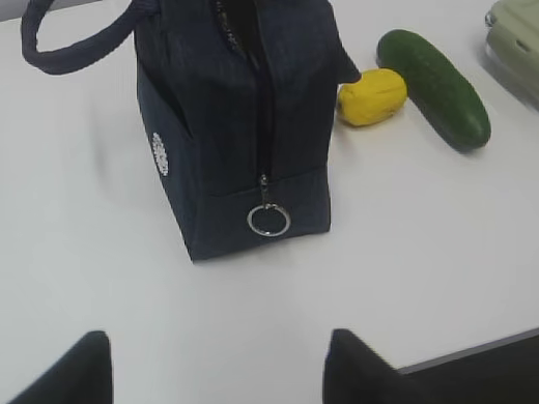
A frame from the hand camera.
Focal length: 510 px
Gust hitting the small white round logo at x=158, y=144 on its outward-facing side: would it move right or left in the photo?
right
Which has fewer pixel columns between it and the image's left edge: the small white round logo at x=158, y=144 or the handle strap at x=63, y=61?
the handle strap
